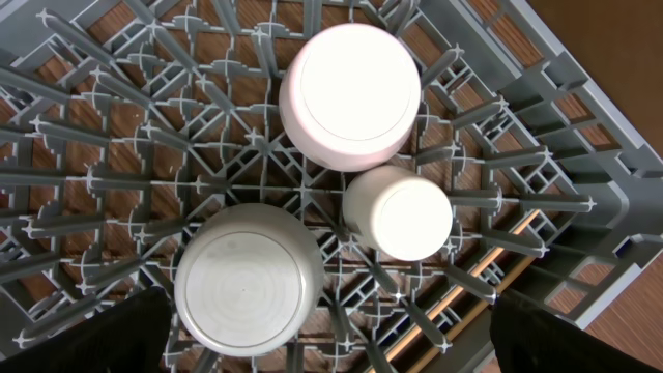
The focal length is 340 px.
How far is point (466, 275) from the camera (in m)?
0.298
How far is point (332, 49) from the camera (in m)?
0.242
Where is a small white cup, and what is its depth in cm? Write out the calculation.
Pixel: (397, 206)
Edges: (381, 250), (414, 173)
Apparent size = sqrt((414 - 381)**2 + (250 - 173)**2) = 84 px
Real size ~ 5.5 cm
Distance from the camera = focal length * real size / apparent size = 340 * 5.5 / 84 = 22.3 cm
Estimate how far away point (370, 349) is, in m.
0.310
